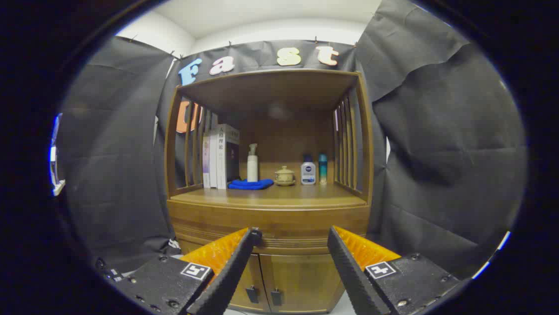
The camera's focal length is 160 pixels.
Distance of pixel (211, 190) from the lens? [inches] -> Pixel (211, 190) sits about 21.2 in away.
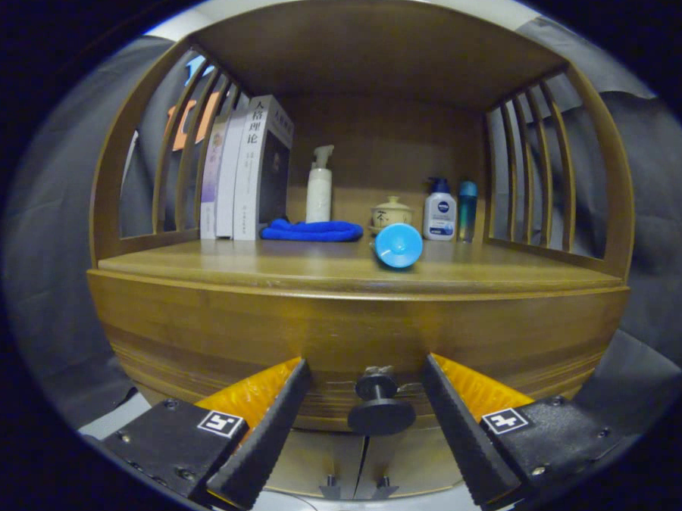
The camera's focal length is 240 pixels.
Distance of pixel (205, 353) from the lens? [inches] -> Pixel (205, 353) sits about 5.8 in away.
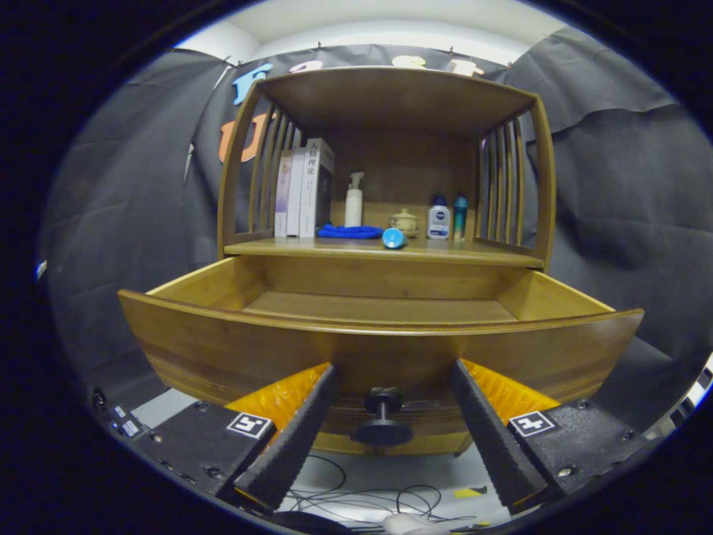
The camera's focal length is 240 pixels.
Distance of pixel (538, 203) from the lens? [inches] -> Pixel (538, 203) sits about 12.2 in away.
